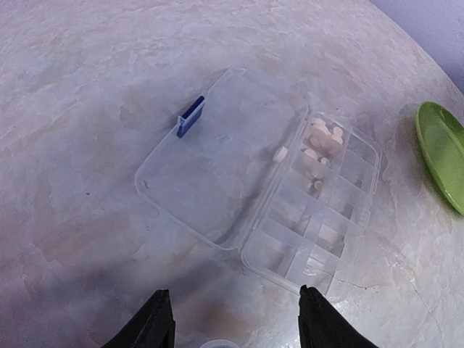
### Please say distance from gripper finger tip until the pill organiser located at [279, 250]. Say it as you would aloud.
sixty millimetres

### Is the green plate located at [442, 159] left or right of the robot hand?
right

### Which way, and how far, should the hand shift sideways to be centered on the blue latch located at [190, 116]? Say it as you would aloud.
left by twenty-eight millimetres

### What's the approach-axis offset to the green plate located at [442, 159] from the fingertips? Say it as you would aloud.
one hundred thirty-seven millimetres

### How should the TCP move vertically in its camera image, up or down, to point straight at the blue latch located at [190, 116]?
up

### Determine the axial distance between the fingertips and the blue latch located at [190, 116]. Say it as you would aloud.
one hundred millimetres

